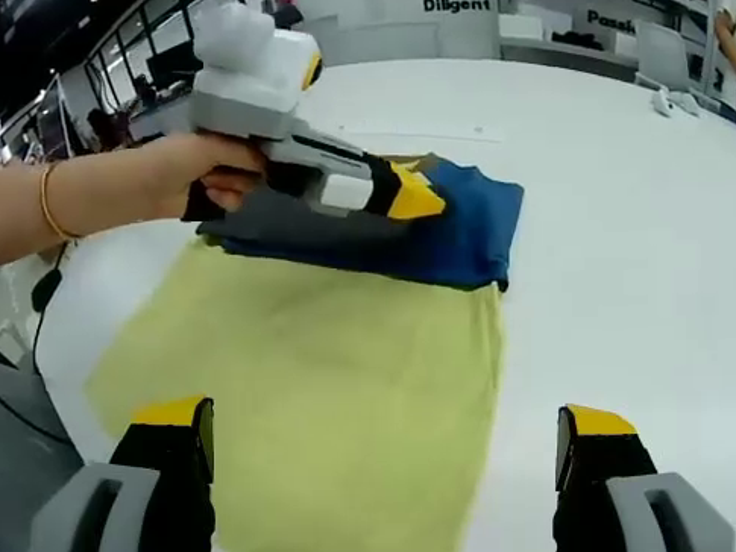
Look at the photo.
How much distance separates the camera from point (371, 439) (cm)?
17.7 cm

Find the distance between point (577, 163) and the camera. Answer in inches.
12.9 in

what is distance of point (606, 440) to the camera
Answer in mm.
66 mm

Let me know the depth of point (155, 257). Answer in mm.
358 mm

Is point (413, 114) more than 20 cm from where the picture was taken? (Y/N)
Y

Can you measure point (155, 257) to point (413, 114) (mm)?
462 mm

